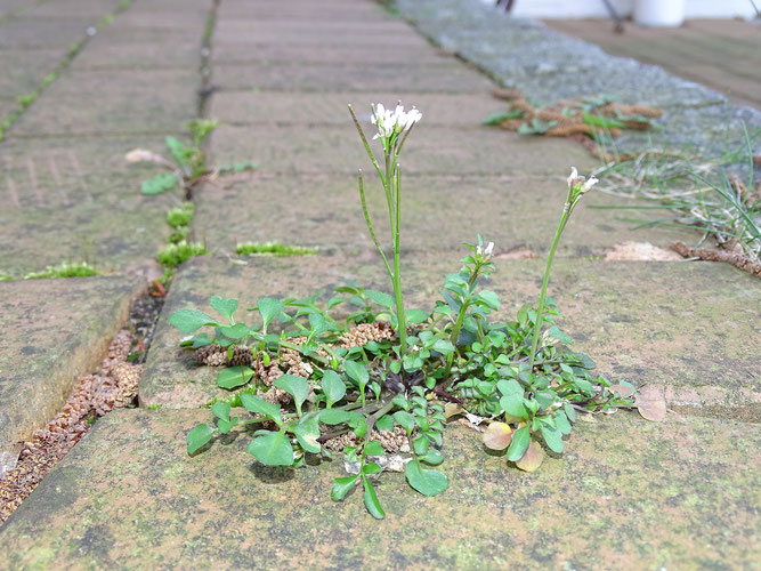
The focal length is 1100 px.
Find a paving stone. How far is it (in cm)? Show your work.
Pixel: (420, 216)
Endpoints: (197, 209), (697, 236)
Size in pixels = sqrt((697 - 197)**2 + (236 - 209)**2) = 501 px
Actual size ~ 21.1 cm
Distance = focal length * actual size / size in pixels = 1100 * 21.1 / 501 = 46.3 cm
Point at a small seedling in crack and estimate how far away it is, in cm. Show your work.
Pixel: (184, 162)
Endpoints: (127, 161), (251, 162)
Size in pixels = sqrt((251 - 127)**2 + (162 - 161)**2) = 124 px
Actual size ~ 5.9 cm
Distance = focal length * actual size / size in pixels = 1100 * 5.9 / 124 = 52.3 cm
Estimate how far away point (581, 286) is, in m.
0.396
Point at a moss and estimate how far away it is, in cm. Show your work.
Pixel: (273, 249)
Endpoints: (235, 248), (316, 251)
Size in pixels = sqrt((316 - 235)**2 + (251 - 248)**2) = 81 px
Actual size ~ 3.1 cm
Distance = focal length * actual size / size in pixels = 1100 * 3.1 / 81 = 42.1 cm
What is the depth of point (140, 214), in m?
0.467
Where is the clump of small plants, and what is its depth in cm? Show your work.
Pixel: (395, 361)
Endpoints: (200, 361), (628, 385)
Size in pixels = sqrt((628 - 200)**2 + (385 - 361)**2) = 429 px
Actual size ~ 12.9 cm
Distance = focal length * actual size / size in pixels = 1100 * 12.9 / 429 = 33.1 cm
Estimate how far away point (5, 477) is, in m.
0.323
